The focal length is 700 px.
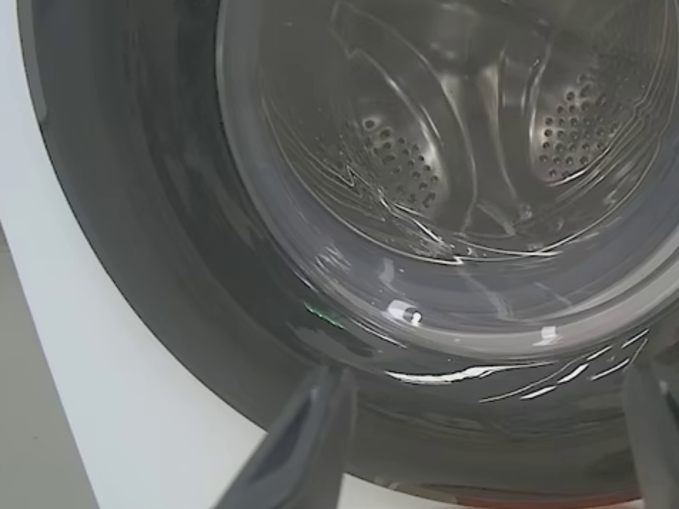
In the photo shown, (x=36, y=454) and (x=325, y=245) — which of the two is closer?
(x=325, y=245)

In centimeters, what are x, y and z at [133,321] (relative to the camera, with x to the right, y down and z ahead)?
(-14.0, 4.9, 52.4)

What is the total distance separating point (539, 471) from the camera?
0.44 m

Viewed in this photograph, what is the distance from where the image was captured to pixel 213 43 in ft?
1.44

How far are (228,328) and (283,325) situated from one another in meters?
0.03

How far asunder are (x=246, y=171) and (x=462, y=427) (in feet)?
0.73

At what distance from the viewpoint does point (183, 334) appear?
0.48 metres

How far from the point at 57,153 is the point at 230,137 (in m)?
0.10

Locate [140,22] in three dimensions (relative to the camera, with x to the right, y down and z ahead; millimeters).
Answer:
(-104, -125, 418)

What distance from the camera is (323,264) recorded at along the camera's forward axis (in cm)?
48.6

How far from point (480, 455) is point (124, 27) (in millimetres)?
335

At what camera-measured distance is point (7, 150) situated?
0.48 metres

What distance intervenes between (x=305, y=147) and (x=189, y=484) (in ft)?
0.98

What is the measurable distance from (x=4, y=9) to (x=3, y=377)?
2.436 ft

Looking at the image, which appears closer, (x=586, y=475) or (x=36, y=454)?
(x=586, y=475)

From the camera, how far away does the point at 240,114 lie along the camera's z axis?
1.521 feet

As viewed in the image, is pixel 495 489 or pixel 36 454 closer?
pixel 495 489

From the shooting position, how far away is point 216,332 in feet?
1.55

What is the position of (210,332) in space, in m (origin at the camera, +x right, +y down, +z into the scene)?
(-0.080, 0.053, 0.473)

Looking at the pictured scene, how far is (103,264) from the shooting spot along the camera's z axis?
0.47 meters

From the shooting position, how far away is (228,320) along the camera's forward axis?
1.542ft
